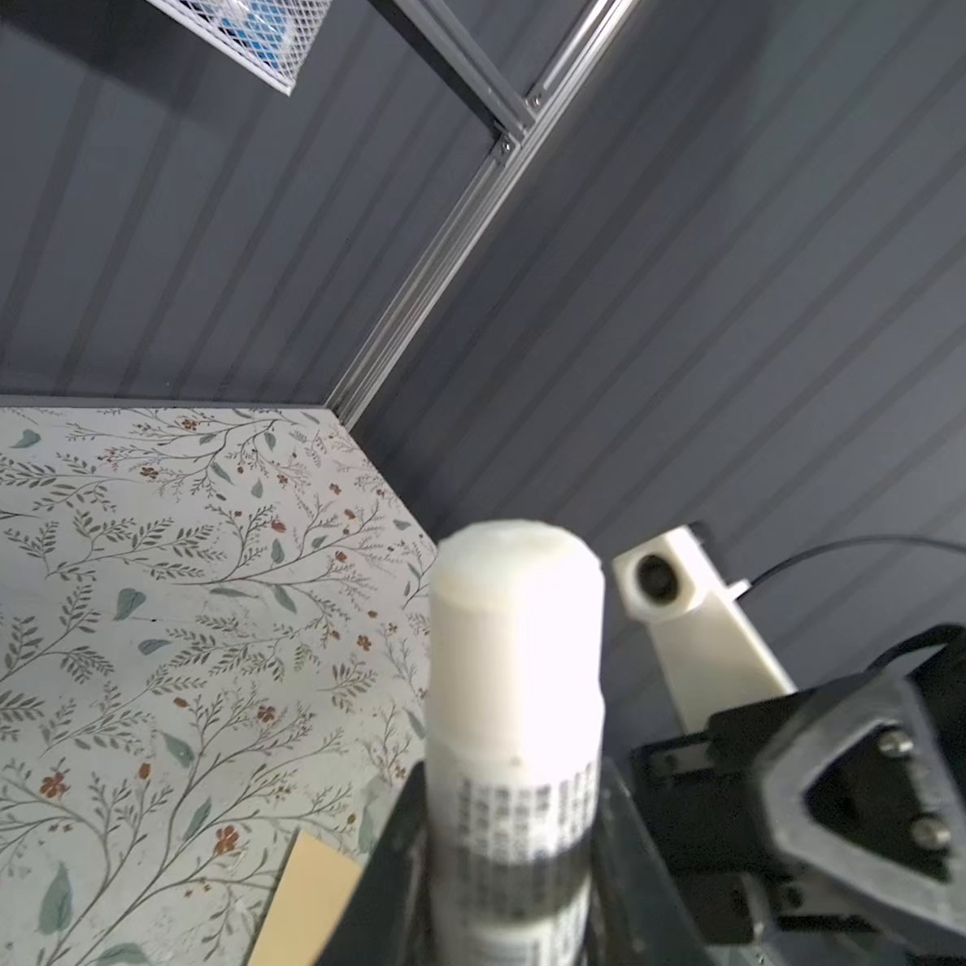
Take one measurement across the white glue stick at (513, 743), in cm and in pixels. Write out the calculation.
Physical size ≈ 2.4 cm
Opposite edges: (425, 741), (601, 745)
Apparent size = √((601 − 425)² + (745 − 741)²) = 176 px
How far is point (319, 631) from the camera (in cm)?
52.9
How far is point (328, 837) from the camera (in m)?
0.41
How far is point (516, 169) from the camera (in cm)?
70.0
